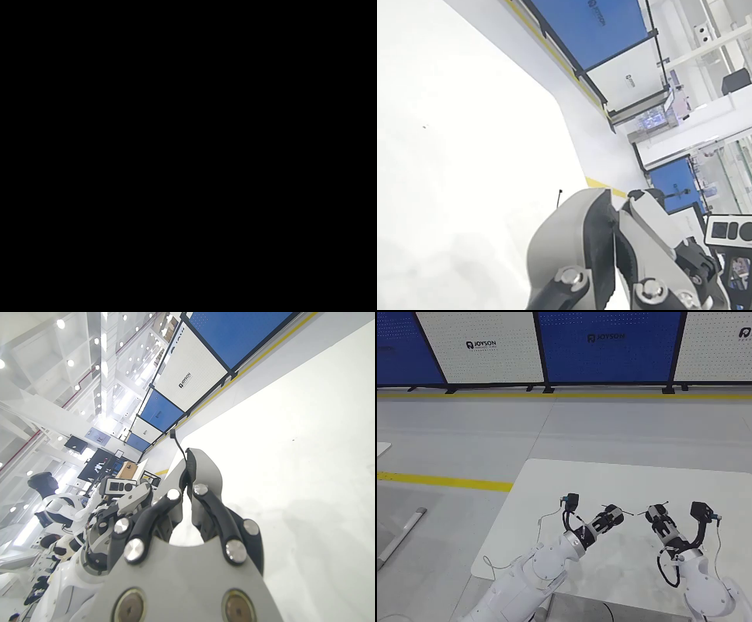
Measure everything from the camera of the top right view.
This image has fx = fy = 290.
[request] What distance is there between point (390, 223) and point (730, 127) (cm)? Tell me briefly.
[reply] Best guess: 328.2 cm.
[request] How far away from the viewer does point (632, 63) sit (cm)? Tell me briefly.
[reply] Estimated at 242.1 cm.
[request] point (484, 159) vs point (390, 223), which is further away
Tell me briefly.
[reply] I think point (484, 159).
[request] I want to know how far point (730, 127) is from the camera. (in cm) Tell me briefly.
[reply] Looks like 291.0 cm.
